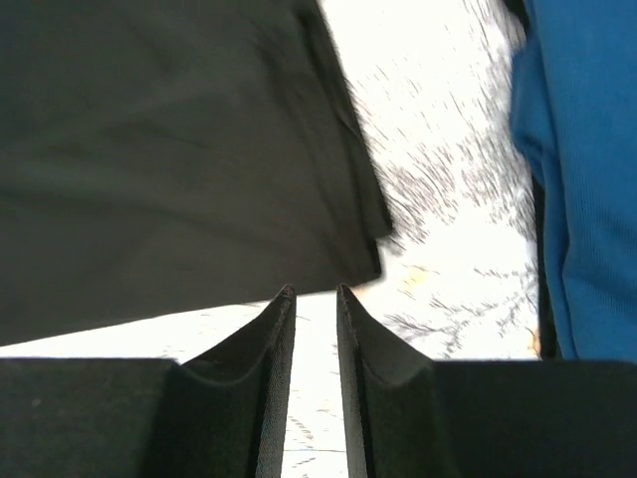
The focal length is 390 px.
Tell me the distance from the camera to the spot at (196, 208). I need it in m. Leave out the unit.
0.200
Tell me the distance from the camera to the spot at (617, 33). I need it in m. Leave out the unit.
0.109
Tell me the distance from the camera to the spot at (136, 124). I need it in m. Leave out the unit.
0.196
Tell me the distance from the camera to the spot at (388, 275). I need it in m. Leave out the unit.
0.187
